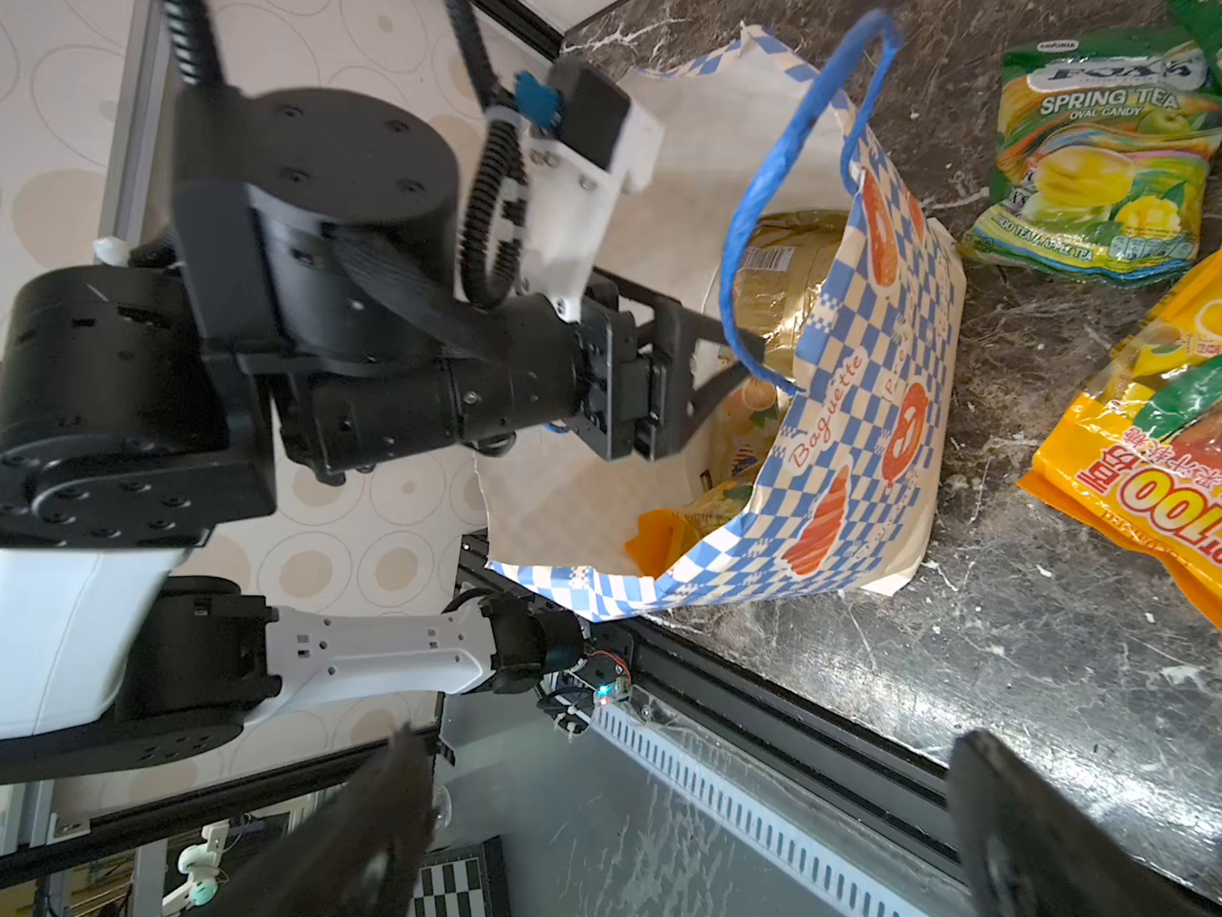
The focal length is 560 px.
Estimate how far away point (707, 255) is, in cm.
48.3
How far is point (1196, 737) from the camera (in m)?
0.315
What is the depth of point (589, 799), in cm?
62.7
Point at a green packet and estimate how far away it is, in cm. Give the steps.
Location: (1114, 114)
Endpoints: (1072, 274), (1127, 29)
Apparent span = sqrt((1127 - 1072)^2 + (274 - 29)^2) = 251 px
Physical span: about 15.8 cm
Depth = focal length * physical span / apparent span = 560 * 15.8 / 251 = 35.3 cm
